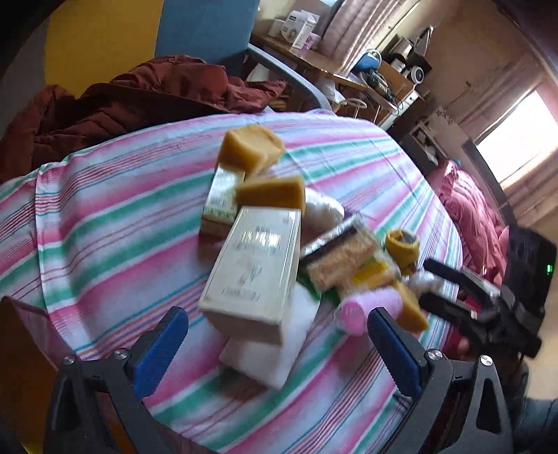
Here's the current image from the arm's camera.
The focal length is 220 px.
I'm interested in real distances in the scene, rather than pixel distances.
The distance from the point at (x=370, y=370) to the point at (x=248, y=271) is 0.20 m.
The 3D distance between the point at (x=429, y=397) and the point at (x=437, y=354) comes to 0.03 m.
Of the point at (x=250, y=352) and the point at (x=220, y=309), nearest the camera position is the point at (x=220, y=309).
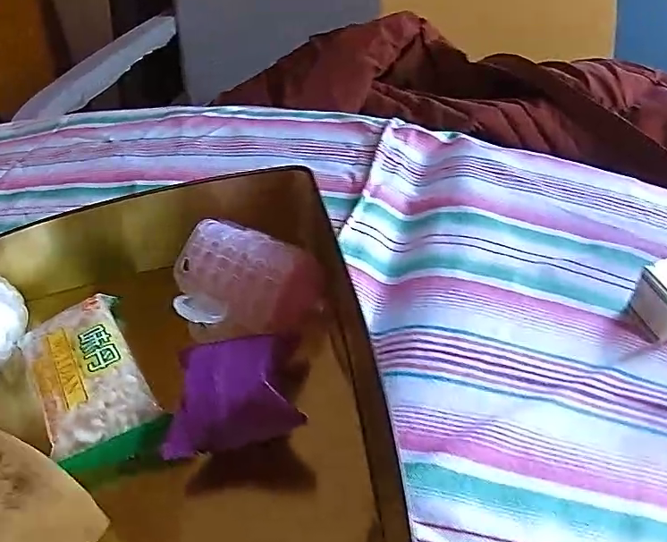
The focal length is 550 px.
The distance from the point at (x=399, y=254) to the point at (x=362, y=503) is 0.17 m.
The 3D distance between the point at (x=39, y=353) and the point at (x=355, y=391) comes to 0.16 m.
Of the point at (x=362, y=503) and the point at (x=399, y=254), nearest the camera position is the point at (x=362, y=503).
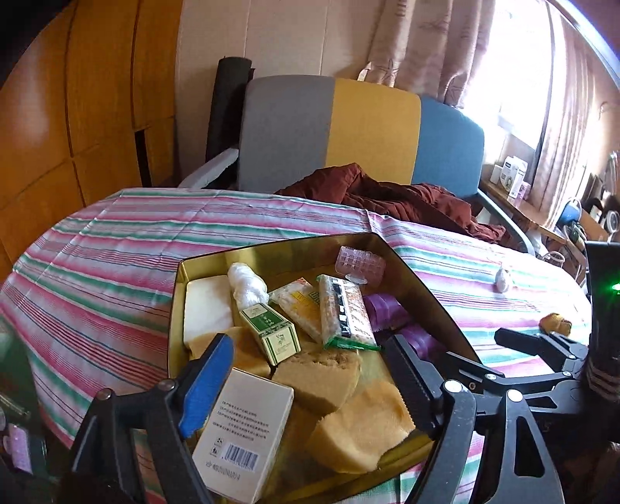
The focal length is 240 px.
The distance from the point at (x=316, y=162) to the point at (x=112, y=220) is 0.78 m.
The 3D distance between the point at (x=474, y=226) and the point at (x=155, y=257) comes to 0.81 m.
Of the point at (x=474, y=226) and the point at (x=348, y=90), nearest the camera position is the point at (x=474, y=226).
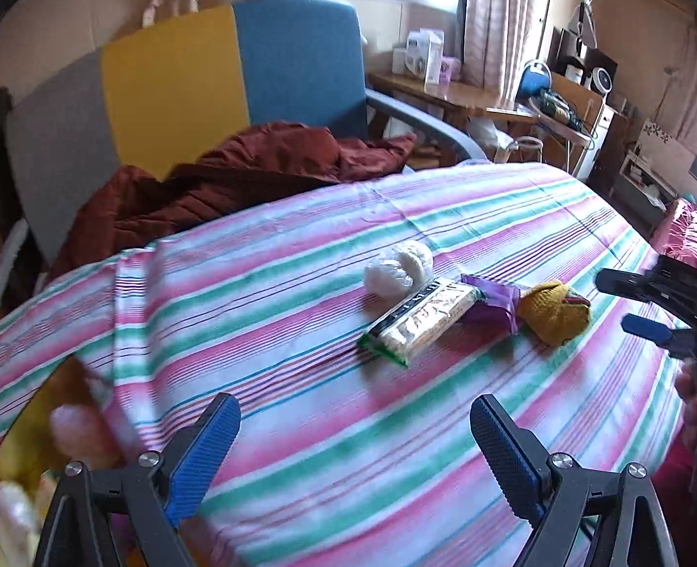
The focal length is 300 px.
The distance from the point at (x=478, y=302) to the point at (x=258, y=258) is 0.22 m.
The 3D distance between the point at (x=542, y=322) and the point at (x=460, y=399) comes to 0.12 m.
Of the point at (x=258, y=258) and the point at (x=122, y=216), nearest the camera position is the point at (x=258, y=258).
